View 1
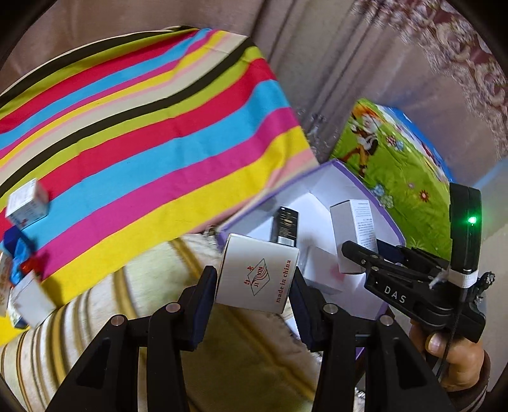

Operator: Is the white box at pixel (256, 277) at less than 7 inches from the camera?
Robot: yep
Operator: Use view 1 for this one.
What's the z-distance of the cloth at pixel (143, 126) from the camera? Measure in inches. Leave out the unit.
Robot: 10.6
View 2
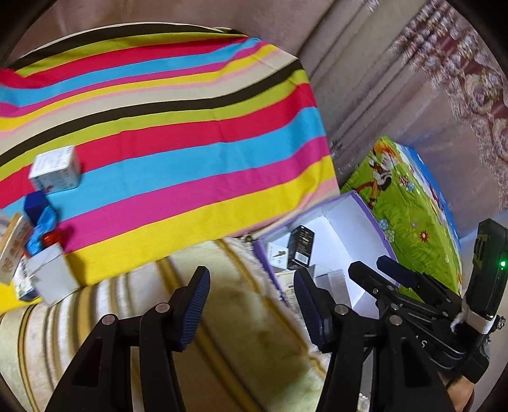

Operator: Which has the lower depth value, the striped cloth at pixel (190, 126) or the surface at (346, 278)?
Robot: striped cloth at pixel (190, 126)
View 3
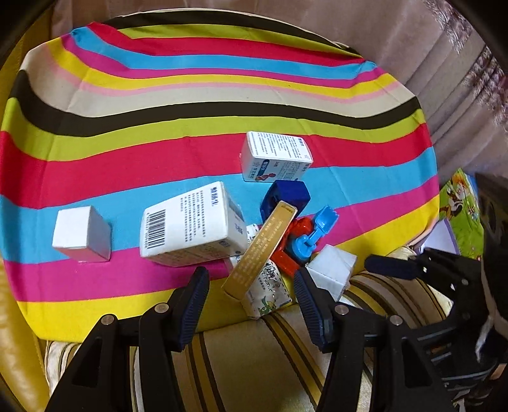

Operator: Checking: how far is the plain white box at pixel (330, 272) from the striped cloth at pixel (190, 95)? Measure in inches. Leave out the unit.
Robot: 12.4
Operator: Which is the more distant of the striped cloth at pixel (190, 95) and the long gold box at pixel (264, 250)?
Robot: striped cloth
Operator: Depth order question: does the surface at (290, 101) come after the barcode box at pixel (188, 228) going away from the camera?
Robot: yep
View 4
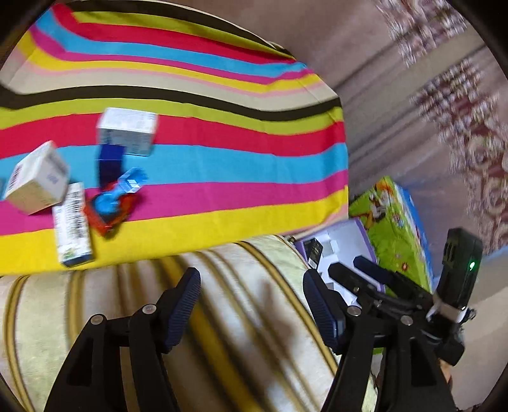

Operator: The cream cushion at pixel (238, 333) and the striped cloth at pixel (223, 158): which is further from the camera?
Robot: striped cloth
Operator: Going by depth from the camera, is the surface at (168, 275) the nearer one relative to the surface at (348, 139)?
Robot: yep
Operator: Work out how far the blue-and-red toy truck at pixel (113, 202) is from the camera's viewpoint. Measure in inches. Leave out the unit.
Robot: 5.1
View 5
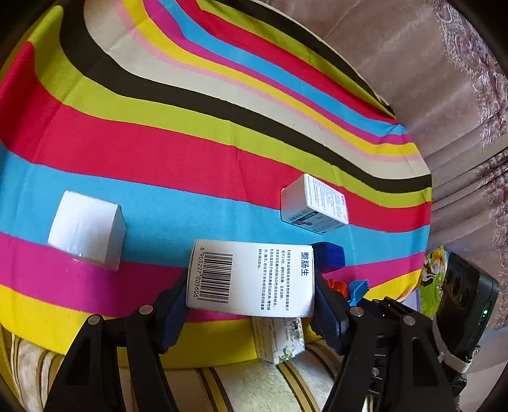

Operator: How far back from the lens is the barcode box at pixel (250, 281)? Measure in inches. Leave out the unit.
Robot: 3.8
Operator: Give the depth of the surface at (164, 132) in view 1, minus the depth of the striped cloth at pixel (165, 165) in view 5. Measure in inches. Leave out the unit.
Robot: 4.6
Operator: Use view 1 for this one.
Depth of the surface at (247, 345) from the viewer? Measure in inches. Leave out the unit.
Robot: 4.1
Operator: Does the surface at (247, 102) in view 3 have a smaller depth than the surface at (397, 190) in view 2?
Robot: yep
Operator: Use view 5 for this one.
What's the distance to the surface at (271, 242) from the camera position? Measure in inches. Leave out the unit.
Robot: 7.4
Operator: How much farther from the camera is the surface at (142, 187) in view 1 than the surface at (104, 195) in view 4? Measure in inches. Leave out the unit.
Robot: 3.5
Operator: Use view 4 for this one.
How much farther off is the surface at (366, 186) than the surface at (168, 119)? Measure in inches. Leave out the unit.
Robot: 28.8
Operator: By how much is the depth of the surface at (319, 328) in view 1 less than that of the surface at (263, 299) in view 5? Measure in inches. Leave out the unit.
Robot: 1.1
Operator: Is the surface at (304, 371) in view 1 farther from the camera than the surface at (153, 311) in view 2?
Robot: yep
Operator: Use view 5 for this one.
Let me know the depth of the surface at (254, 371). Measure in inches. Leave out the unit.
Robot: 4.8
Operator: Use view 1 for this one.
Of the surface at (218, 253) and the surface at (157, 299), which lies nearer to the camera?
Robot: surface at (157, 299)
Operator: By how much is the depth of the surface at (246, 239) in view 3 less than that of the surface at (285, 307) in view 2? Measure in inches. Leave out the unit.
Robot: 1.0
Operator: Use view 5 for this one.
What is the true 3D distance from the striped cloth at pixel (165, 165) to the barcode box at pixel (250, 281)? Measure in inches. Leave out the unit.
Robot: 4.9
